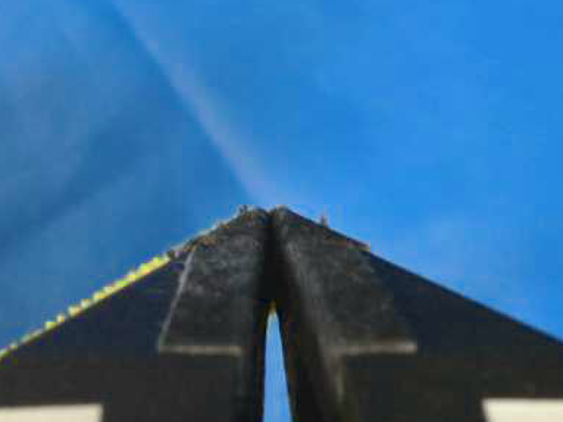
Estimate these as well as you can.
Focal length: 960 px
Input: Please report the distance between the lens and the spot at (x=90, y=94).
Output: About 32.7 cm.
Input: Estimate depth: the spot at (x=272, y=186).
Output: About 32.5 cm.
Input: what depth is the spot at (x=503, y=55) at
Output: About 34.1 cm.
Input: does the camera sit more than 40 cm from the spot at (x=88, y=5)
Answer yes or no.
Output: No.
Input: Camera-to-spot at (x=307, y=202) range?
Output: About 32.5 cm.
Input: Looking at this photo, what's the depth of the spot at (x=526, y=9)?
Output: About 34.5 cm.
